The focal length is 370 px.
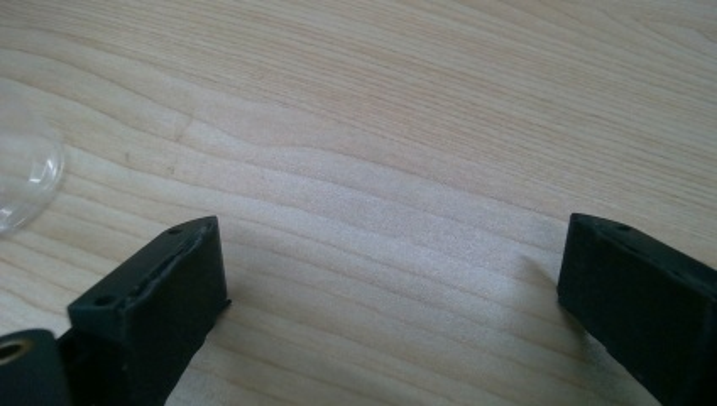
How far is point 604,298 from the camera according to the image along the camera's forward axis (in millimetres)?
72

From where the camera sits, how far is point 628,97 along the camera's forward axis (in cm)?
12.9

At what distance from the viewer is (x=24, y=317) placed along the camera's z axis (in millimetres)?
95

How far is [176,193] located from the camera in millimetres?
112

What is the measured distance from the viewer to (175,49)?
141mm

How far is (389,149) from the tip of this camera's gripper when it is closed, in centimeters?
2.5

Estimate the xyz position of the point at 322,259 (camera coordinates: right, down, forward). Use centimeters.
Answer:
(-1.0, 1.6, 10.2)

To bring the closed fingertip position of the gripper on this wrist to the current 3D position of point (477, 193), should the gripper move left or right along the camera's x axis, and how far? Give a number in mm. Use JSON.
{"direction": "right", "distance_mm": 28}

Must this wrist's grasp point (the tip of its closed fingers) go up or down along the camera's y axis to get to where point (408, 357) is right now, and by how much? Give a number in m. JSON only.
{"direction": "down", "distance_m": 0.032}

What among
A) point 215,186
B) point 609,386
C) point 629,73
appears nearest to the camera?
point 609,386

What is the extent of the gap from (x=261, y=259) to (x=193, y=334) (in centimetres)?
3.3

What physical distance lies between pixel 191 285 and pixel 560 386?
0.087 m

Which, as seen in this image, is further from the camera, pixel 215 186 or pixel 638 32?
pixel 638 32

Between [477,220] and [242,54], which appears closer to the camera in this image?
[477,220]

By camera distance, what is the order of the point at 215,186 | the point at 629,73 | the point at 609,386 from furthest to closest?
1. the point at 629,73
2. the point at 215,186
3. the point at 609,386

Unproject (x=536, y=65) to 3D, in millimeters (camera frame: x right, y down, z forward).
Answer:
(67, -51, 137)

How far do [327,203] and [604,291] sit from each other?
0.235 feet

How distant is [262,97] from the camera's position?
0.426 feet

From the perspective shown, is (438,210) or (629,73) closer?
(438,210)

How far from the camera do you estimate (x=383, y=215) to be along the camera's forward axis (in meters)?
0.108

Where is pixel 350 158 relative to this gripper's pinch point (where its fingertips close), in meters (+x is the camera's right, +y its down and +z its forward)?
(-0.011, -0.021, 0.005)

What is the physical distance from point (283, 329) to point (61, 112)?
0.364ft

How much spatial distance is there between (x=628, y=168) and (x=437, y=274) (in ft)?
0.239

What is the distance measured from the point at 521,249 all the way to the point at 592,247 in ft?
0.096

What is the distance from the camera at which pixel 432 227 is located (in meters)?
0.107

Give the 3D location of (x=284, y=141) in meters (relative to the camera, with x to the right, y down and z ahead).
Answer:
(-0.024, -0.020, 0.121)

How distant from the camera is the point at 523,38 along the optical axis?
0.143 m
